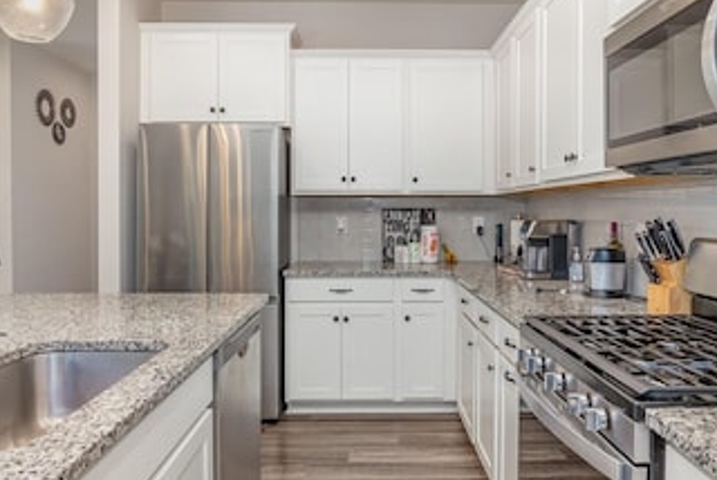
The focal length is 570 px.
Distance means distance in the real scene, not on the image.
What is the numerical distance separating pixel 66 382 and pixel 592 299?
1901 millimetres

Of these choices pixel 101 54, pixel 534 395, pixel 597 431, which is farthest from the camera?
pixel 101 54

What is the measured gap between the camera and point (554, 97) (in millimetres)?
2450

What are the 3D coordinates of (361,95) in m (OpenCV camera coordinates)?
(0.03, -0.96, 3.74)

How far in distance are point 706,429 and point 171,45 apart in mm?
3594

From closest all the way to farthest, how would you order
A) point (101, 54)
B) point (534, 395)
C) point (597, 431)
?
point (597, 431)
point (534, 395)
point (101, 54)

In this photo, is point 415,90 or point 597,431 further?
point 415,90

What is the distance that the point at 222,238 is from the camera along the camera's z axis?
11.3 ft

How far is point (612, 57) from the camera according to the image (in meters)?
1.67

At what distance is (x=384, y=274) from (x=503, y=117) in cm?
122

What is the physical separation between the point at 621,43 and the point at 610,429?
3.53ft

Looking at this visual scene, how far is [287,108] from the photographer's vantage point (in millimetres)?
3682

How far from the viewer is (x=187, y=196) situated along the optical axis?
3.47 m

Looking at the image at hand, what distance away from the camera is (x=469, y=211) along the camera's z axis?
4.11 meters

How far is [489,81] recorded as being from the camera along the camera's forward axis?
370 cm

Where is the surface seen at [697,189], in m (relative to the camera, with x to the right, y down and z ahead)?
(1.22, -0.18, 1.97)

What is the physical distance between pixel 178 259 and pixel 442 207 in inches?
71.7

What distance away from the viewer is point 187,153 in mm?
3462

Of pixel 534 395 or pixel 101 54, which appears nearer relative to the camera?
pixel 534 395

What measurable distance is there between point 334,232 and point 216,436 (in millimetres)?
2467

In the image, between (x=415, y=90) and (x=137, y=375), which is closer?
(x=137, y=375)

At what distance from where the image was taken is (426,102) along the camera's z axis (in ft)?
12.3

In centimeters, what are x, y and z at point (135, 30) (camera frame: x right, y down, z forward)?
(-138, -132, 362)
